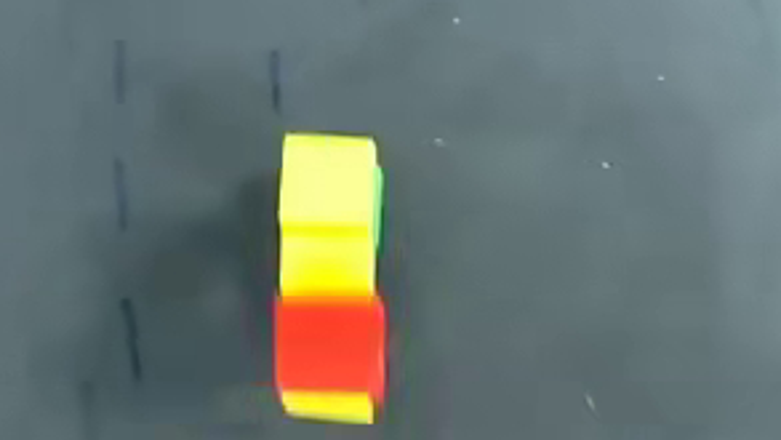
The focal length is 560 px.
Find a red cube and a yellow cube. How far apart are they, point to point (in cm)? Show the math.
Red cube: pixel (329, 340), depth ≈ 15.7 cm
Yellow cube: pixel (329, 174), depth ≈ 18.2 cm
Difference across the image ≈ 5.1 cm
Depth difference = 18.2 − 15.7 = 2.5 cm
Total distance = √(difference across the image² + depth difference²) = √(5.1² + 2.5²) = 5.7 cm
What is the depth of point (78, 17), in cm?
25.1
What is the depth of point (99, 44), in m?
0.254
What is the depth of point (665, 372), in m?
0.295
